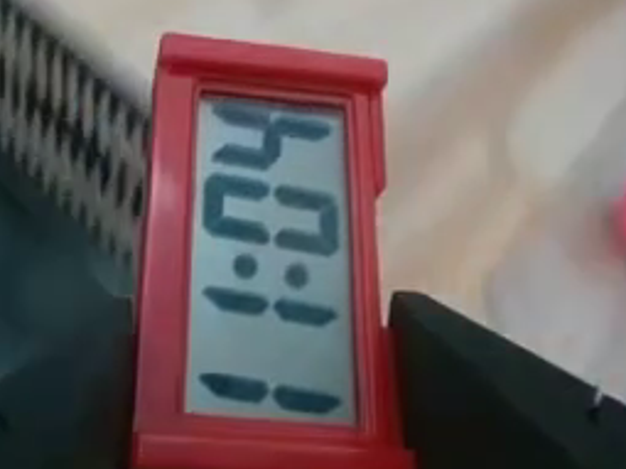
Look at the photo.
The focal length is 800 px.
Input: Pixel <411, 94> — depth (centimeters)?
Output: About 35.7 centimeters from the camera.
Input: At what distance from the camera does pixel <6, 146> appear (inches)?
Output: Its depth is about 9.9 inches.
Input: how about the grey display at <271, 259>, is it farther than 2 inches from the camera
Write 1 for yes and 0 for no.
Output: 1
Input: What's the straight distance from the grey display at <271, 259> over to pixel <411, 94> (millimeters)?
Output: I get 268 millimeters.
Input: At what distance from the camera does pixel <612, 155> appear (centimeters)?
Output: It's about 38.6 centimeters away.
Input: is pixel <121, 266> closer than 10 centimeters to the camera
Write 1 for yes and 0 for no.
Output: 0
